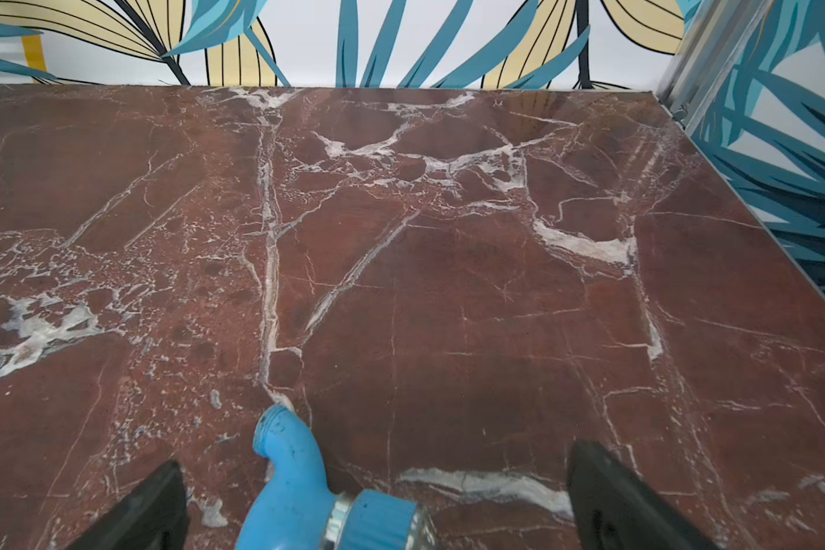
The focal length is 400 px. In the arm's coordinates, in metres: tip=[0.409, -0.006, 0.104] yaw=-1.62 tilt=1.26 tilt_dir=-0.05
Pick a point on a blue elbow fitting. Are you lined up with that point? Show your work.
Blue elbow fitting: at (324, 542)
Spot straight below the gripper: (380, 522)
Error right in the image ≈ -0.020 m
Error up in the image ≈ -0.005 m
Image right, in the arm's axes = (cos(yaw), sin(yaw)) = (cos(-1.62), sin(-1.62)) = (-0.049, -0.999)
Image up, in the arm's axes = (-sin(yaw), cos(yaw)) = (0.999, -0.049)
Move = error right · image right + error up · image up = -0.020 · (-0.049, -0.999) + (-0.005) · (0.999, -0.049) = (-0.004, 0.020) m
Target = tip + move = (0.409, -0.006) + (-0.004, 0.020) = (0.405, 0.014) m
Length of the move = √((-0.004)² + 0.020²) = 0.02040 m
Lined up (within 0.02 m)? 0.02040 ≥ 0.02, so no
